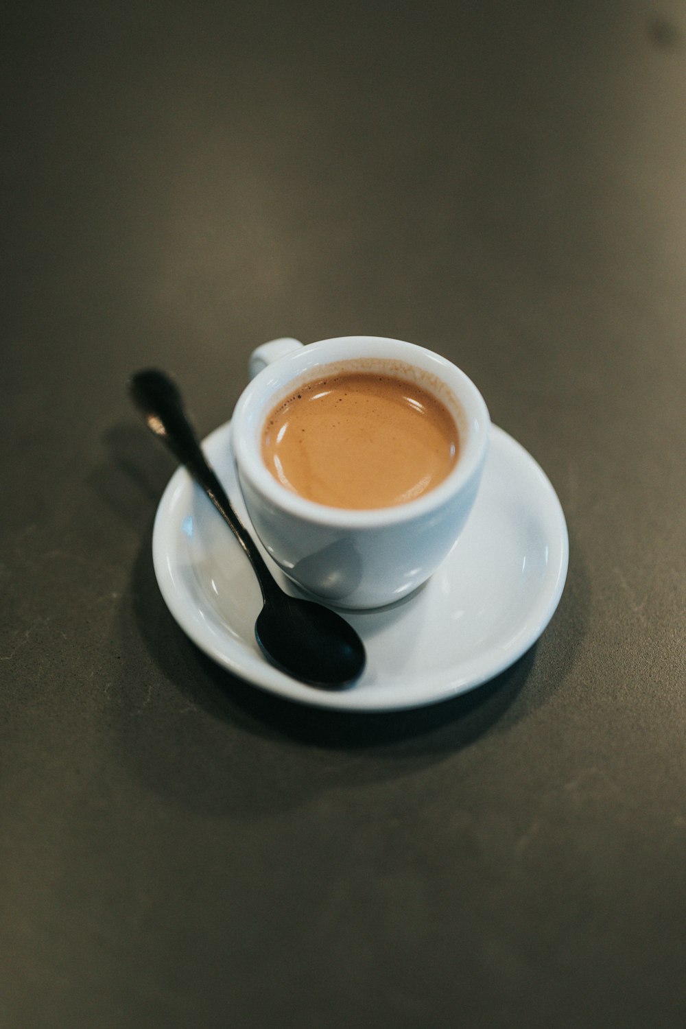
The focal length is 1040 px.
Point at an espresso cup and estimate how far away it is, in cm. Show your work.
Position in the image: (344, 527)
Edges: (344, 337), (370, 607)
Size in the image = sqrt((370 - 344)**2 + (607 - 337)**2) = 271 px
Real size ~ 7.3 cm
Distance = focal length * real size / size in the image = 1040 * 7.3 / 271 = 28.0 cm
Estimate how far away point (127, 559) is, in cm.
33.3
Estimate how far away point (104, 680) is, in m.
0.302
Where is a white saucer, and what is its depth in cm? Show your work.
Position in the image: (396, 635)
Edges: (162, 592), (562, 586)
Size in the image = sqrt((562 - 162)**2 + (592 - 586)**2) = 400 px
Real size ~ 11.5 cm
Distance = focal length * real size / size in the image = 1040 * 11.5 / 400 = 29.9 cm
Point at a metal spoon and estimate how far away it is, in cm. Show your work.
Position in the image: (280, 615)
Edges: (138, 372), (339, 687)
Size in the image = sqrt((339 - 138)**2 + (687 - 372)**2) = 374 px
Real size ~ 10.4 cm
Distance = focal length * real size / size in the image = 1040 * 10.4 / 374 = 28.9 cm
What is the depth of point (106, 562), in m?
0.332
